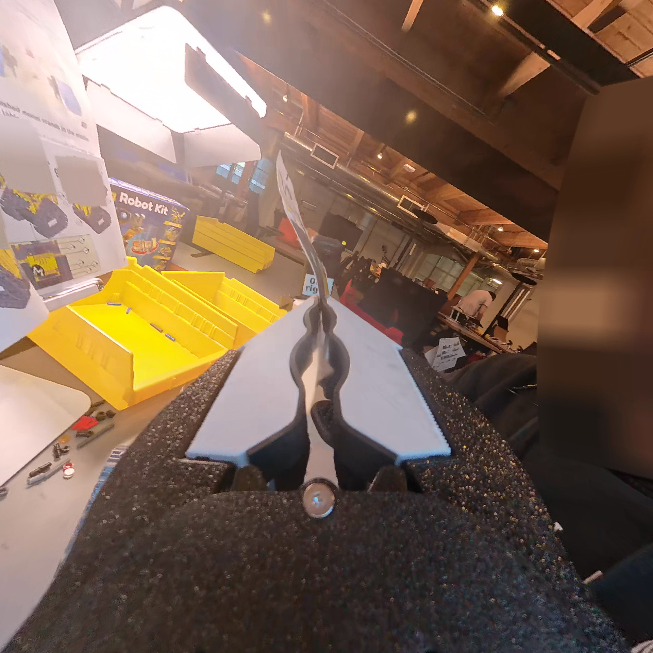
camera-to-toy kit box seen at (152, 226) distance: 63 cm
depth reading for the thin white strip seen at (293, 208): 14 cm
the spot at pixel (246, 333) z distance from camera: 54 cm
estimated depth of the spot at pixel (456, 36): 284 cm
